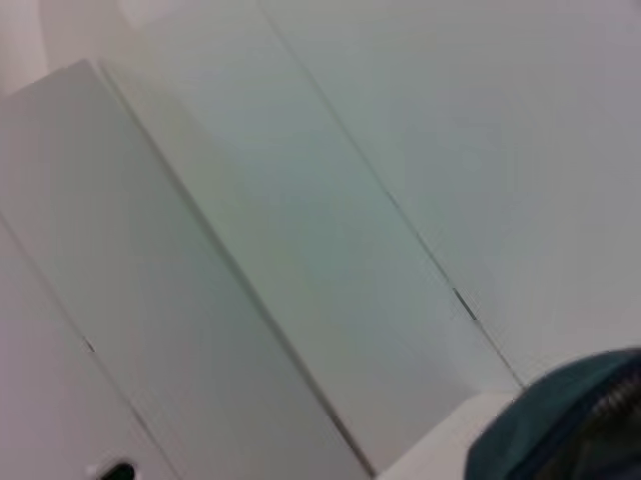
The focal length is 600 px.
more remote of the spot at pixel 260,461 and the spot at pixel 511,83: The spot at pixel 260,461
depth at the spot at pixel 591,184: 49.4 centimeters
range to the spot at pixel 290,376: 137.2 centimeters
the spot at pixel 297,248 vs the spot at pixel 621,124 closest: The spot at pixel 621,124
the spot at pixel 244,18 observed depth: 75.7 centimeters
